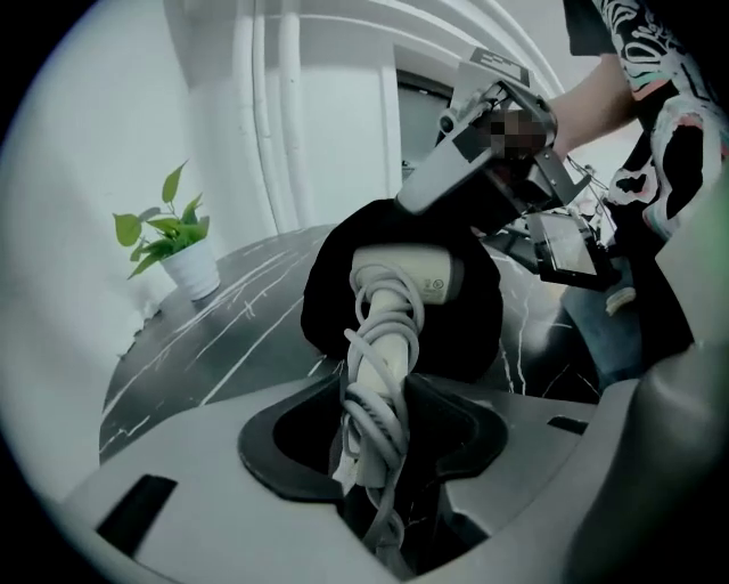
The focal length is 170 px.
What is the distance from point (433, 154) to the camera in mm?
92

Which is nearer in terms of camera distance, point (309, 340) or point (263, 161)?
point (309, 340)

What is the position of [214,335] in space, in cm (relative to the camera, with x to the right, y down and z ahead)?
(-20.3, 5.8, 18.0)

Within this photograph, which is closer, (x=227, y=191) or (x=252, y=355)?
(x=252, y=355)

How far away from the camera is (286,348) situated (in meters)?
0.164

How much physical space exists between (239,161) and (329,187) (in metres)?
0.454

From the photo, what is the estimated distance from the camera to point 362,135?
0.752m

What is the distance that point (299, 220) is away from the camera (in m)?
0.720

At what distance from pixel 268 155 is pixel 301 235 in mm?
408

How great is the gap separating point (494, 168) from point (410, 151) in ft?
5.713

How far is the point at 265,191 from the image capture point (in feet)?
1.919

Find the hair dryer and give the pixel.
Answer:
(399,275)

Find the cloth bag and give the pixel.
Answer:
[484,325]

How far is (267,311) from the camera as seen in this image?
214 mm

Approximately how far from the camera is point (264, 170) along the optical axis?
543mm

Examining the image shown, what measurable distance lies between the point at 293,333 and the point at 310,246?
10.98 inches

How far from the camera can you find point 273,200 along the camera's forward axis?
622mm

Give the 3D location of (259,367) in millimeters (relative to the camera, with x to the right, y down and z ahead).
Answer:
(-107, 75, 145)

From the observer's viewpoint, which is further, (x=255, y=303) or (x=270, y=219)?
(x=270, y=219)
